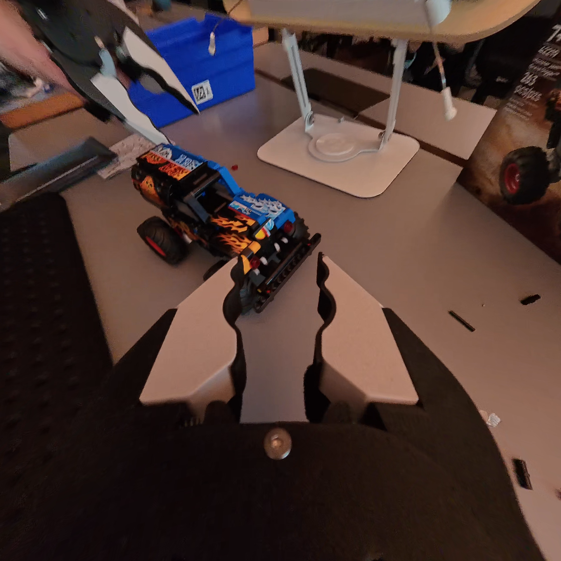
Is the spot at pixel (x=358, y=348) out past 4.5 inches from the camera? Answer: no
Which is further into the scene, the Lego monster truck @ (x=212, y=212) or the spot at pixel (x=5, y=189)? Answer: spot at pixel (x=5, y=189)
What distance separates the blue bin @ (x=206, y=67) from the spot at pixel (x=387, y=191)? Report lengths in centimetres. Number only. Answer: 44.4
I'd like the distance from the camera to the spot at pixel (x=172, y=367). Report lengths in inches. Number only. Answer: 2.7
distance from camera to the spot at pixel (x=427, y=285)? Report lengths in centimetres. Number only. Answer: 24.5
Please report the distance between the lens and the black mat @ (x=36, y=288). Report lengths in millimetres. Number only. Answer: 267
